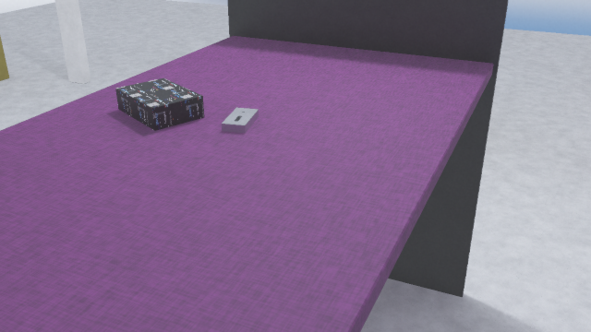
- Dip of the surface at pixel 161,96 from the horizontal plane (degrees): 0
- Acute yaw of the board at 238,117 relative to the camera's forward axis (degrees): 13
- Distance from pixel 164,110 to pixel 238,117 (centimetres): 13
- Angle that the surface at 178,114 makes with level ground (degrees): 90
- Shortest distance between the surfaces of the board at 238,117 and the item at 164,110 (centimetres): 5
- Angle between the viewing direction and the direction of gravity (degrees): 65
